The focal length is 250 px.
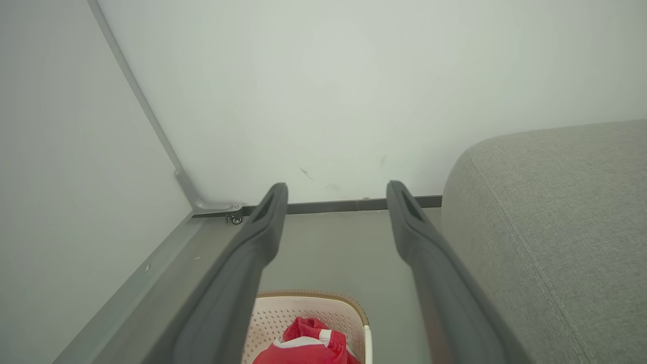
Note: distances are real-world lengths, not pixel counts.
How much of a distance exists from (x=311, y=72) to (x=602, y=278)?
681 millimetres

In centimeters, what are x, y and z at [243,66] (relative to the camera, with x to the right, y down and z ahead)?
(-22.7, -38.1, 69.5)

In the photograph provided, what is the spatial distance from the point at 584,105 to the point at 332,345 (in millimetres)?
794

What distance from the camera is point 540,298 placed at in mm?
227

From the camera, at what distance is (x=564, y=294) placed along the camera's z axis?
21.3 centimetres

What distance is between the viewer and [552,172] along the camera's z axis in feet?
1.015

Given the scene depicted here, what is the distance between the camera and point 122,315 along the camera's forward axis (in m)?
0.696

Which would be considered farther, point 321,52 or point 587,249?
point 321,52

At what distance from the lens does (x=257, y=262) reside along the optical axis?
0.081 m

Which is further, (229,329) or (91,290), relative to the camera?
(91,290)

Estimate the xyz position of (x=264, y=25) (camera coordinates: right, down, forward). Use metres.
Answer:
(-0.154, -0.449, 0.625)

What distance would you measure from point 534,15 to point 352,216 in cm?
69.3

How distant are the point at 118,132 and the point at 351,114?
0.706m

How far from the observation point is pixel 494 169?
37.2cm

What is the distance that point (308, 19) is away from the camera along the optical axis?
1.962 ft

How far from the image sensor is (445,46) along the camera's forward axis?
0.571m

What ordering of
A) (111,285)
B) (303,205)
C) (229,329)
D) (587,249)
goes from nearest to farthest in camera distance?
(229,329) → (587,249) → (111,285) → (303,205)
